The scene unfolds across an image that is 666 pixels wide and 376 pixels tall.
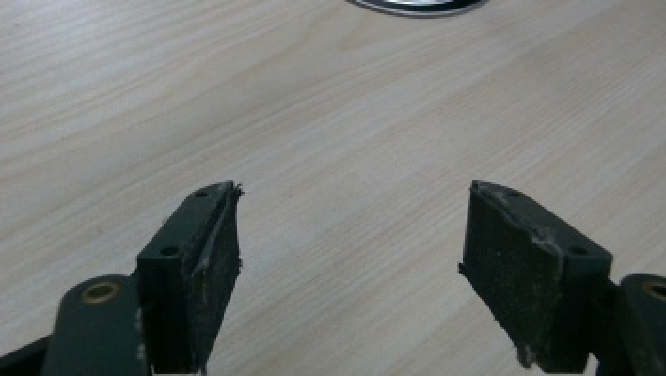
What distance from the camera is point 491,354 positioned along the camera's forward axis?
0.529 feet

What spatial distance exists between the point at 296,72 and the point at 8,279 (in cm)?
14.7

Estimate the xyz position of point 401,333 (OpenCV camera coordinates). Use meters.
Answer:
(0.026, 0.056, 0.159)

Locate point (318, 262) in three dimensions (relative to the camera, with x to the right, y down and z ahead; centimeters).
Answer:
(-0.6, 3.0, 16.6)

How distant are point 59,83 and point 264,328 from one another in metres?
0.143

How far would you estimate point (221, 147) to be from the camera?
179 mm

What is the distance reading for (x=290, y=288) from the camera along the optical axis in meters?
0.159

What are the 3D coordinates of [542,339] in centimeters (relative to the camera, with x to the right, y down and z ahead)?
(3.8, 2.8, 7.6)

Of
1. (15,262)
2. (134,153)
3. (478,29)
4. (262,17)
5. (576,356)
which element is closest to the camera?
(576,356)

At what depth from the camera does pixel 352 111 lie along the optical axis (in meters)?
0.199

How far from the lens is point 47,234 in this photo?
152 mm

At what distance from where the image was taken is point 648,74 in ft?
0.800

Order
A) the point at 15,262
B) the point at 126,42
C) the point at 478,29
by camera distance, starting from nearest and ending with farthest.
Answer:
1. the point at 15,262
2. the point at 126,42
3. the point at 478,29

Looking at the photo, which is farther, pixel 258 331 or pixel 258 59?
pixel 258 59

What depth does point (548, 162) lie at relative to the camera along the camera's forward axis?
0.205 metres

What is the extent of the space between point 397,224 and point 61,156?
0.145 m

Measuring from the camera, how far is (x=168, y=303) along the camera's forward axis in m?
0.067

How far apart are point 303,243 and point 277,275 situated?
17 mm

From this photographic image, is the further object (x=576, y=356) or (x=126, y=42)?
(x=126, y=42)

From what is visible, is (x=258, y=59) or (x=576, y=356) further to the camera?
(x=258, y=59)

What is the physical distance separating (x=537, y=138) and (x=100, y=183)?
8.10 inches

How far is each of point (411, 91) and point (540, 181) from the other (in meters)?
0.077

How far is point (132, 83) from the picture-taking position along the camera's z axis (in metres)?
0.186
